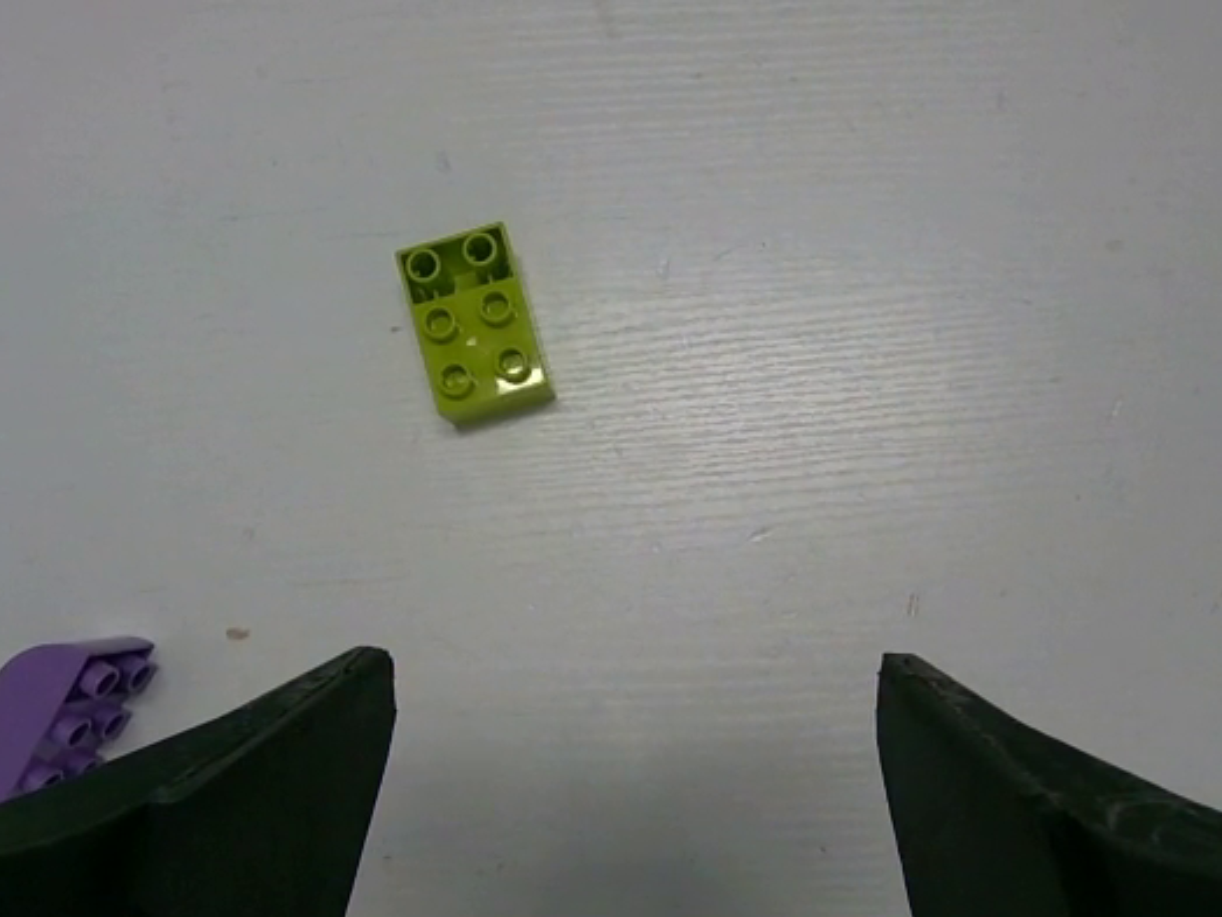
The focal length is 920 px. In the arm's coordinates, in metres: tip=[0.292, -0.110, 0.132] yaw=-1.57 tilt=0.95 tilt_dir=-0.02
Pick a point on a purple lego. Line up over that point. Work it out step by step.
Purple lego: pixel (52, 710)
Spot straight below the gripper: (638, 653)
Error right in the image: about -0.154 m
Error up in the image: about -0.015 m
Image right, in the arm's axes = (cos(yaw), sin(yaw)) = (cos(-1.57), sin(-1.57)) = (0.001, -1.000)
Image up, in the arm's axes = (-sin(yaw), cos(yaw)) = (1.000, 0.001)
Move = error right * image right + error up * image up = -0.154 * (0.001, -1.000) + (-0.015) * (1.000, 0.001) = (-0.015, 0.154) m
New position = tip + move = (0.292, -0.110) + (-0.015, 0.154) = (0.277, 0.044) m
Distance to move = sqrt((-0.015)^2 + 0.154^2) = 0.155 m
Already lined up (within 0.02 m)? 0.155 >= 0.02, so no
